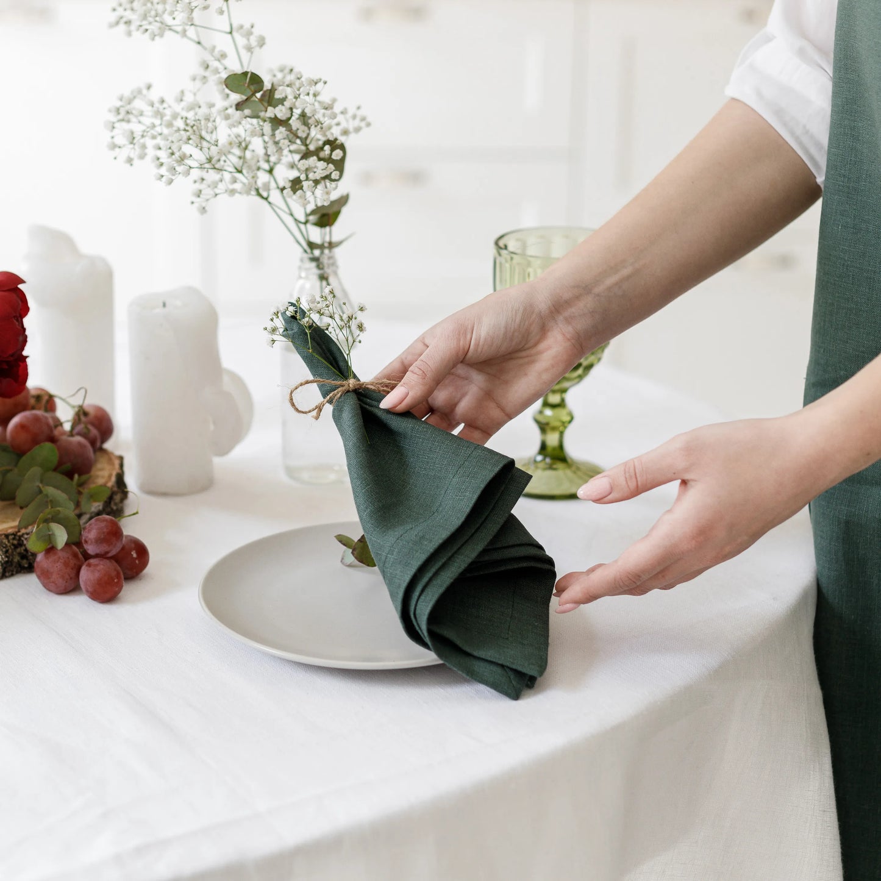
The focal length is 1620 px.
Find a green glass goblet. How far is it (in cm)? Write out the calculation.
Location: (552, 409)
Opposite edges: (534, 229), (563, 496)
Size in the image = sqrt((563 - 534)**2 + (496 - 229)**2) = 269 px
Physical size ~ 18.5 cm
Depth = focal length * physical size / size in the image = 1620 * 18.5 / 269 = 111.4 cm
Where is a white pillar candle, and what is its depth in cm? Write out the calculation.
Location: (181, 393)
Opposite edges: (172, 291), (188, 493)
Size in the image = sqrt((188 - 172)**2 + (493 - 291)**2) = 203 px
Physical size ~ 13.4 cm
Depth = focal length * physical size / size in the image = 1620 * 13.4 / 203 = 106.9 cm
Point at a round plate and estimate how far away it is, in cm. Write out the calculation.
Location: (308, 603)
Opposite edges: (211, 566), (439, 660)
Size in the image = sqrt((439 - 211)**2 + (660 - 566)**2) = 247 px
Physical size ~ 13.8 cm
Depth = focal length * physical size / size in the image = 1620 * 13.8 / 247 = 90.5 cm
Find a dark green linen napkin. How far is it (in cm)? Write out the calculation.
Location: (443, 532)
Opposite edges: (287, 316), (533, 683)
Size in the image = sqrt((533 - 287)**2 + (683 - 316)**2) = 442 px
Physical size ~ 23.7 cm
Depth = focal length * physical size / size in the image = 1620 * 23.7 / 442 = 86.9 cm
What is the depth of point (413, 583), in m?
0.84
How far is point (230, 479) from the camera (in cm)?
111.6
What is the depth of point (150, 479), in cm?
108.1
